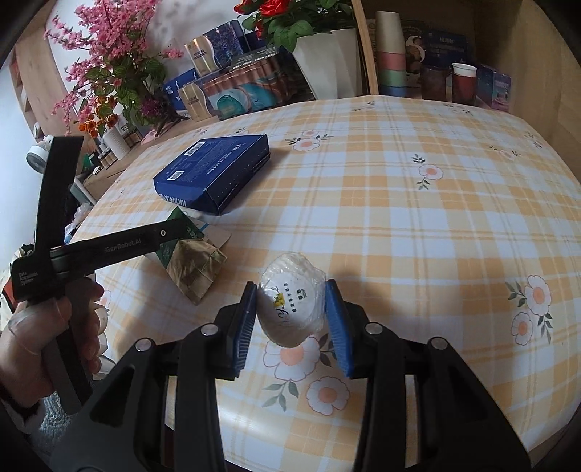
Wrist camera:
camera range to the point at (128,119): 0.838 meters
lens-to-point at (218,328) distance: 0.077 meters
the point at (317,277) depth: 0.119 meters
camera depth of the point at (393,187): 0.210 meters
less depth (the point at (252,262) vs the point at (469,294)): the point at (469,294)
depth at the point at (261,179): 0.277 meters
